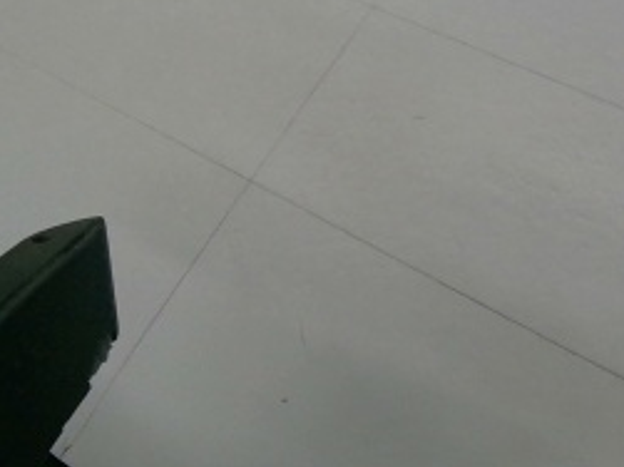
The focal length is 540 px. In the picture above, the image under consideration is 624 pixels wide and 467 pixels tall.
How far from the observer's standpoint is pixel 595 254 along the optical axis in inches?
7.04

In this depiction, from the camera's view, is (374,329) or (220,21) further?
(220,21)

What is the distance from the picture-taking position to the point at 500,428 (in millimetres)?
164

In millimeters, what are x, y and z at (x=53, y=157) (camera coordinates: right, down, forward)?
(-100, -30, 210)

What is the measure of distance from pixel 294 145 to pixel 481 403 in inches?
4.32

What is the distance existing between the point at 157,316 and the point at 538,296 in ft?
0.416

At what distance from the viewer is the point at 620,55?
204 millimetres

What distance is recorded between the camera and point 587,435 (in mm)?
161

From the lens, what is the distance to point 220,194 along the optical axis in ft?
0.652

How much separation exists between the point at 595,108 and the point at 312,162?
10.8cm

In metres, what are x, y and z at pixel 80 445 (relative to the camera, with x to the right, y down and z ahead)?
(-0.073, 0.067, 0.174)

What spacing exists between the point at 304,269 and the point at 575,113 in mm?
116

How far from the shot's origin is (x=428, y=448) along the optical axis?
0.539 feet

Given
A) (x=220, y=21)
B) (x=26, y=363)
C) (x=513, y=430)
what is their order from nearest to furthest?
(x=26, y=363)
(x=513, y=430)
(x=220, y=21)

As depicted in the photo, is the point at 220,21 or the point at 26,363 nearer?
the point at 26,363

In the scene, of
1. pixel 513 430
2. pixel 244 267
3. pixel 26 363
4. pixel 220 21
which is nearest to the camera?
pixel 26 363

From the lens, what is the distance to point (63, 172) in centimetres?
20.8

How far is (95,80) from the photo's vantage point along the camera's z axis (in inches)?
8.70

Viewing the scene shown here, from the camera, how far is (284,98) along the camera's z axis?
0.211m

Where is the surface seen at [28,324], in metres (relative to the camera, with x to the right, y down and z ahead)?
(-0.034, 0.011, 0.067)

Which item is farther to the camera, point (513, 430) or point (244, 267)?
point (244, 267)

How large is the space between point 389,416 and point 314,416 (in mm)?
23

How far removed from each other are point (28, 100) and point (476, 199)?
7.15 inches
